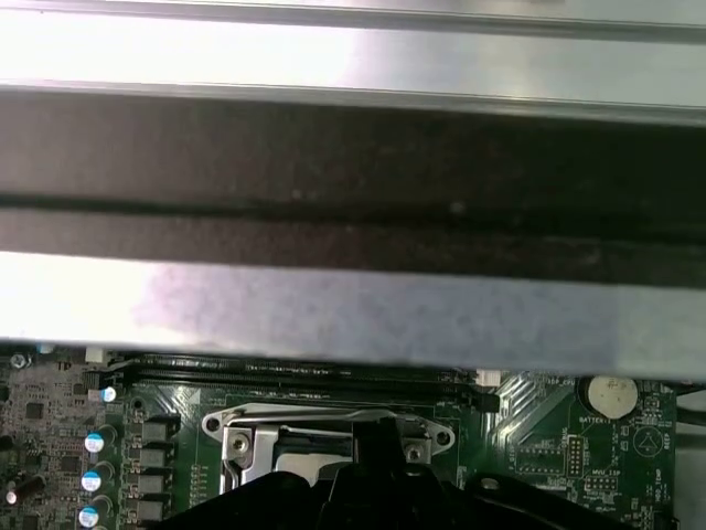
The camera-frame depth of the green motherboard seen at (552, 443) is 17.8cm.
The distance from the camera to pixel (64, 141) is 3.1cm.
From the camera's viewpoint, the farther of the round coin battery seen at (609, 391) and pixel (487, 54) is pixel (487, 54).
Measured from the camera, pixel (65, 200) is 3.1cm away.
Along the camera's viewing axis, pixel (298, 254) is 3.1cm out.
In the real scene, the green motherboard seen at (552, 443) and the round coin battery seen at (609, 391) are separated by 3.1cm, point to point.
